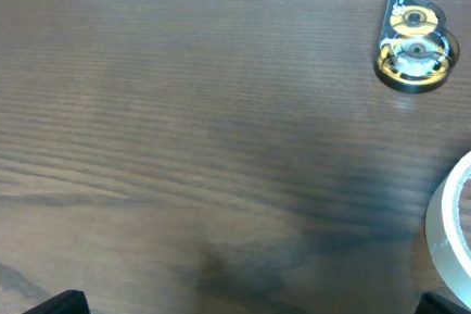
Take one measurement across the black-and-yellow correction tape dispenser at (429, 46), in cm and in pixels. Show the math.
Real size: about 4.8 cm
Edge pixels: (380, 35), (458, 54)
Apparent size = sqrt((458 - 380)^2 + (54 - 35)^2) = 80 px
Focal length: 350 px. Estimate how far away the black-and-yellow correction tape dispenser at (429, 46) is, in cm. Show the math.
Depth = focal length * real size / apparent size = 350 * 4.8 / 80 = 21.0 cm
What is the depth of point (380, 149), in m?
0.200
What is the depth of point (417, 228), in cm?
17.8
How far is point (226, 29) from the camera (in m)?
0.259
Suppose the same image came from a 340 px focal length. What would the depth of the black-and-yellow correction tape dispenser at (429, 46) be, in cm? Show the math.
Depth = focal length * real size / apparent size = 340 * 4.8 / 80 = 20.4 cm
